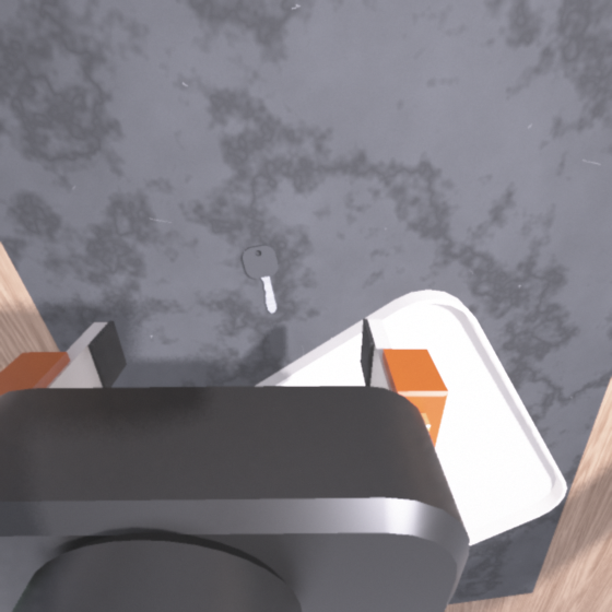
Give the depth of point (312, 352) relative to the camera. Give it in meters. Return JSON.

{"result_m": 0.270}

distance point (348, 193) and the key seen at (262, 269)
Give it in meters. Return JSON.

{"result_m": 0.070}

What's the z-distance of point (562, 69) from the camera in meters? Return JSON.

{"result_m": 0.195}

Of point (550, 491) and point (310, 176), which lies nearer to the camera? Return JSON.

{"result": "point (310, 176)"}

How far off is point (444, 90) from whoever took this picture in meters? Return JSON.

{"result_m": 0.196}

